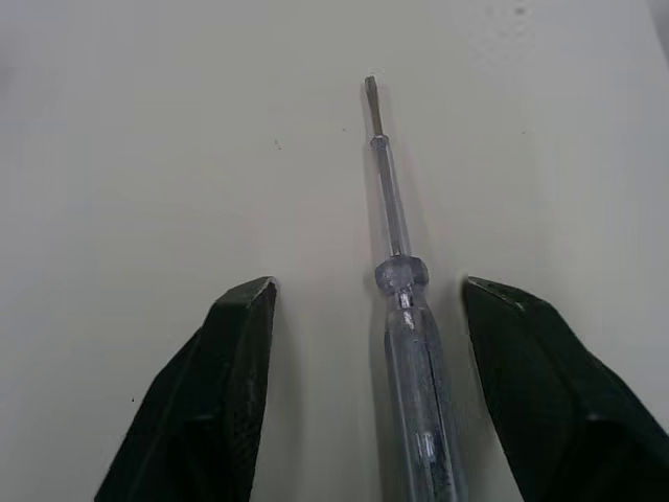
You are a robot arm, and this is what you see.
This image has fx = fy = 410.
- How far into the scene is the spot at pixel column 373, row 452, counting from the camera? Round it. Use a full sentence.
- From the lens, the spot at pixel column 373, row 452 is about 9 cm away.
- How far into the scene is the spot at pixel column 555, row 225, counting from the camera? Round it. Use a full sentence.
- From the lens, the spot at pixel column 555, row 225 is about 11 cm away.
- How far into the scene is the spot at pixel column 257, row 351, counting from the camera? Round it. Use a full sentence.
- From the lens, the spot at pixel column 257, row 351 is about 9 cm away.
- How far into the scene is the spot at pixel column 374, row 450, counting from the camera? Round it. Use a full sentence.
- From the lens, the spot at pixel column 374, row 450 is about 9 cm away.
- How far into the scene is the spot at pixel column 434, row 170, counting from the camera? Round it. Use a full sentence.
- From the lens, the spot at pixel column 434, row 170 is about 12 cm away.
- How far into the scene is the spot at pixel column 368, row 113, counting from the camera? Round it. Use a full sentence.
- From the lens, the spot at pixel column 368, row 113 is about 13 cm away.
